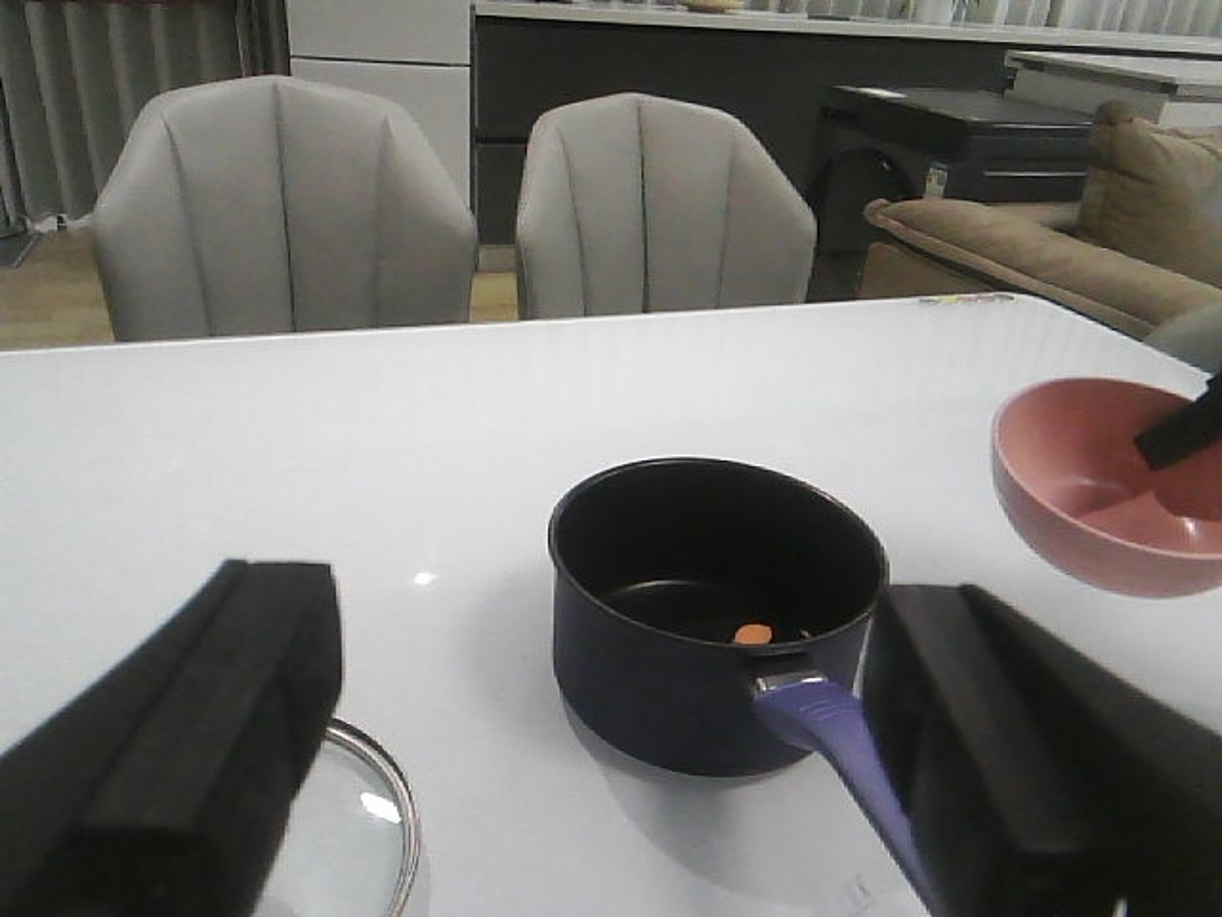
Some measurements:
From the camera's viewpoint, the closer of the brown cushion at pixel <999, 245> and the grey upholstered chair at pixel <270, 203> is the grey upholstered chair.
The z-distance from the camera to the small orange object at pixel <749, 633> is 532 millimeters.
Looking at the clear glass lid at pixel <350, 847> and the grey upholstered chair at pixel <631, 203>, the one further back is the grey upholstered chair.
